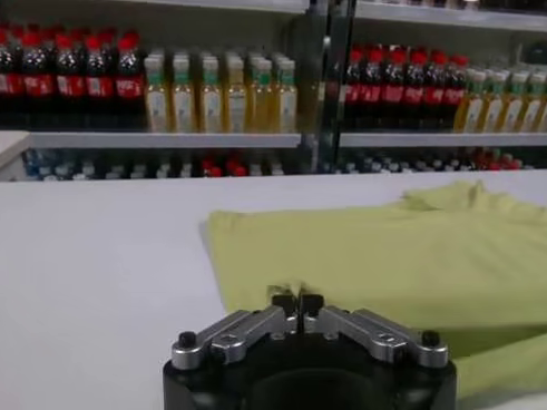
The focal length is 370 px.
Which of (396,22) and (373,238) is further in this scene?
(396,22)

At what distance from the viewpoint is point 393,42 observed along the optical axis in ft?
4.430

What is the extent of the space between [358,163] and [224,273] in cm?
105.7

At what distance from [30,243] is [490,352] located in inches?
16.86

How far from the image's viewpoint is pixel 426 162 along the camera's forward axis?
1.395m

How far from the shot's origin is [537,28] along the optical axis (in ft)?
3.641

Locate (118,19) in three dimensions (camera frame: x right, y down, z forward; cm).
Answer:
(-48.2, -57.6, 114.5)

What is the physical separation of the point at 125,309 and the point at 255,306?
4.22 inches

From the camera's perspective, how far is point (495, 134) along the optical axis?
3.974ft

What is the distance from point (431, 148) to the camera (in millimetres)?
1442

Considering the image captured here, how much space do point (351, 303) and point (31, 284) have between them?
0.918ft

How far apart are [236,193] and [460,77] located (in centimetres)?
96.4

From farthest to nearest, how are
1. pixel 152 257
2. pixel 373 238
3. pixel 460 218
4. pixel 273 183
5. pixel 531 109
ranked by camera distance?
1. pixel 531 109
2. pixel 273 183
3. pixel 460 218
4. pixel 373 238
5. pixel 152 257

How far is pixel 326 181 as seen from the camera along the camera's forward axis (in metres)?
0.576

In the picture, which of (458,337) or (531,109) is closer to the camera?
(458,337)

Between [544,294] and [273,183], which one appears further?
[273,183]

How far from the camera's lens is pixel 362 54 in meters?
1.090

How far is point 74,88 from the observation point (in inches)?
36.27

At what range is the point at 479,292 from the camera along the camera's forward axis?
1.118 ft

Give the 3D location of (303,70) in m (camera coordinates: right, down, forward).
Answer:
(0.085, -0.376, 1.036)

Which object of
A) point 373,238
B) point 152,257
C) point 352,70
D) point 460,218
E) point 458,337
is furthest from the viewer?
point 352,70

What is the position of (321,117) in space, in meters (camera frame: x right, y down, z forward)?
(0.128, -0.233, 0.984)

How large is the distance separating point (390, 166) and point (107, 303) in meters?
1.137
